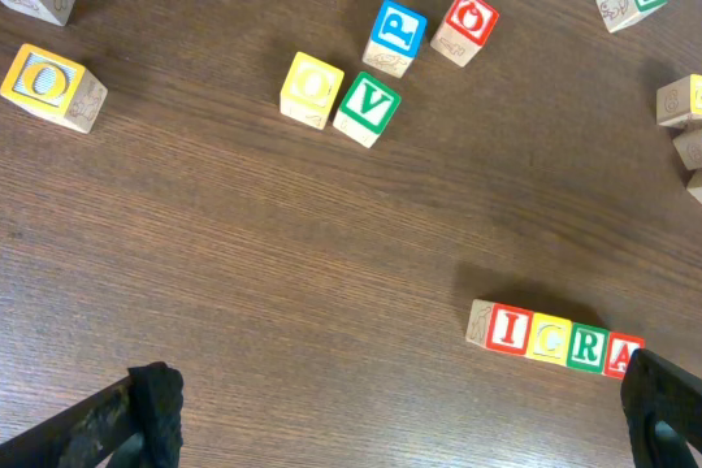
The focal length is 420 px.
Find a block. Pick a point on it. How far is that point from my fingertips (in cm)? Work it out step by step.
Where the fingertips would meet: pixel (384, 384), depth ≈ 9.5 cm
Block: pixel (48, 85), depth ≈ 21.6 cm
Ahead = object depth - fingertip depth = 21.6 - 9.5 = 12.1 cm
Right of the fingertips ≈ -17.5 cm
Down from the fingertips ≈ -11.1 cm
Distance = sqrt(ahead^2 + right^2 + down^2) = sqrt(12.1^2 + (-17.5)^2 + (-11.1)^2) = 24.0 cm
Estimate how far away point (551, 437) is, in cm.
30.7
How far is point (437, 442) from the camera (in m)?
0.29
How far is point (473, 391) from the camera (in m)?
0.29
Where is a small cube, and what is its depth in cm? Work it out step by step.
Location: (315, 78)
Opposite edges: (298, 119), (322, 62)
Size in the image = sqrt((322 - 298)^2 + (119 - 62)^2) = 62 px
True size ≈ 3.8 cm
Depth = focal length * true size / size in the image = 420 * 3.8 / 62 = 25.7 cm
